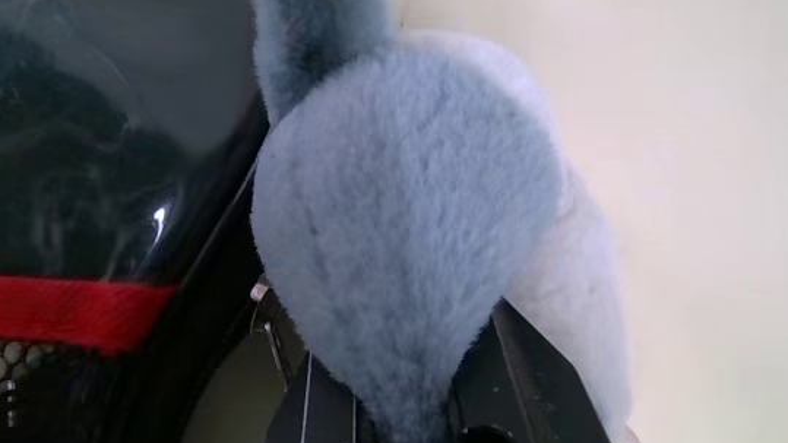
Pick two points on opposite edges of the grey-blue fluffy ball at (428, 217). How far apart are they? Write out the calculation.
True span: about 3.8 cm
Edges: (277, 293), (561, 152)
Span in pixels = sqrt((561 - 277)^2 + (293 - 152)^2) = 317 px
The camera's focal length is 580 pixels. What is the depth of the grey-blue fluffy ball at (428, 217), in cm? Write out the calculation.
Distance = focal length * true span / span in pixels = 580 * 3.8 / 317 = 7.0 cm
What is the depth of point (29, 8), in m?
0.103
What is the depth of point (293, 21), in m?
0.071
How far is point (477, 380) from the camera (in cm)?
6.3
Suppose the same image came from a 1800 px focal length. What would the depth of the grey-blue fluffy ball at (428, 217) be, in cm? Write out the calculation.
Distance = focal length * true span / span in pixels = 1800 * 3.8 / 317 = 21.6 cm
